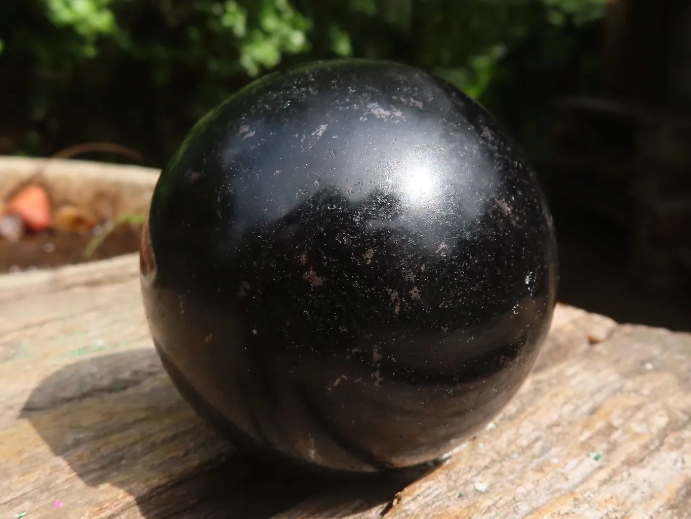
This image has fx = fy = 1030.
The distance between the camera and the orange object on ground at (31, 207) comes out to 52.8 cm.
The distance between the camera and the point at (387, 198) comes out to 23.9 cm.
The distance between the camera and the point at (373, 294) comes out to 23.7 cm.
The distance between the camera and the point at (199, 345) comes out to 25.0 cm.
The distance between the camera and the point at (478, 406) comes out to 25.9 cm.
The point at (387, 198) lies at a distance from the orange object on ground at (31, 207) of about 33.6 cm.
